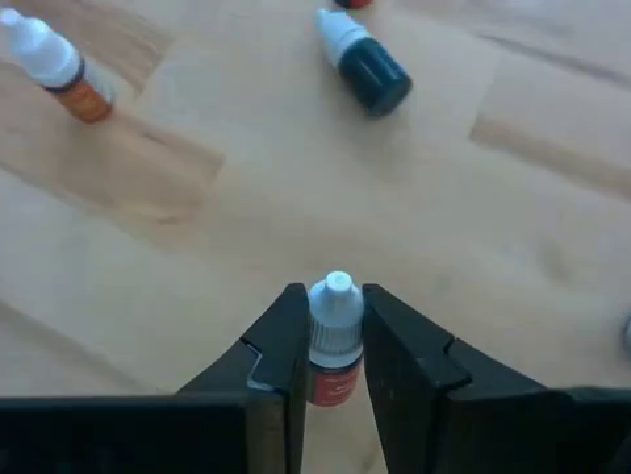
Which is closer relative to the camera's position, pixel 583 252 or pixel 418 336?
pixel 418 336

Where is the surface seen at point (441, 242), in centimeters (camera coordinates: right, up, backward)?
(4.6, -0.2, -15.8)

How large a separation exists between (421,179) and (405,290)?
4.3 centimetres

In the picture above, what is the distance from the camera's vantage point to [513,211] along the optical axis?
15.9 centimetres

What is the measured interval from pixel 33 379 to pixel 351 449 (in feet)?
0.38

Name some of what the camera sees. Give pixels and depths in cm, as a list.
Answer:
- white cap (335, 302): 9.7 cm
- orange bottle (61, 66): 14.9 cm
- small red bottle (334, 375): 10.6 cm

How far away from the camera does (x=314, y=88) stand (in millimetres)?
177

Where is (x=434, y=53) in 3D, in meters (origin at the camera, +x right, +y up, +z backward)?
(0.049, 0.076, -0.178)

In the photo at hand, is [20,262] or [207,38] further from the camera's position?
[207,38]

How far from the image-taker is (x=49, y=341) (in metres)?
0.15

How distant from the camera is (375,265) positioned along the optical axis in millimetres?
157

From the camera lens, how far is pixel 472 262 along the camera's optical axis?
155mm

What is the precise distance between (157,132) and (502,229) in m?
0.14

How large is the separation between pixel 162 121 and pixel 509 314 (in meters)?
0.15

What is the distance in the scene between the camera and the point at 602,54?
0.17 metres

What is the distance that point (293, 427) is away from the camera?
0.06 meters

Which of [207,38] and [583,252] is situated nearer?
[583,252]

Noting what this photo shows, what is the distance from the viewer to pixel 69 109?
167 millimetres
